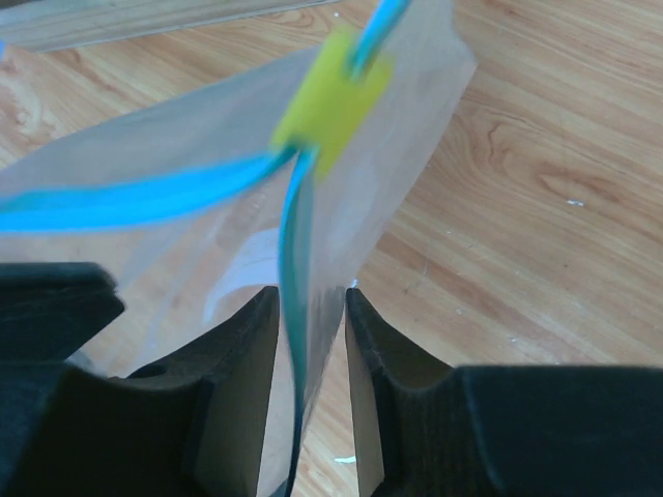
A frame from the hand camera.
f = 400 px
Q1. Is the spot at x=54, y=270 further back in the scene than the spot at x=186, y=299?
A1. Nope

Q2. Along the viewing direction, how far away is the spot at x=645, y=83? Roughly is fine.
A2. Approx. 24 centimeters

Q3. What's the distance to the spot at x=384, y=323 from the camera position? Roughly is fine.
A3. Approx. 11 centimeters

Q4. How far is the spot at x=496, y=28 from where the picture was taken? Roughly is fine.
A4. Approx. 27 centimeters

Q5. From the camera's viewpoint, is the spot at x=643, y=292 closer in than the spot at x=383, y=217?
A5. Yep

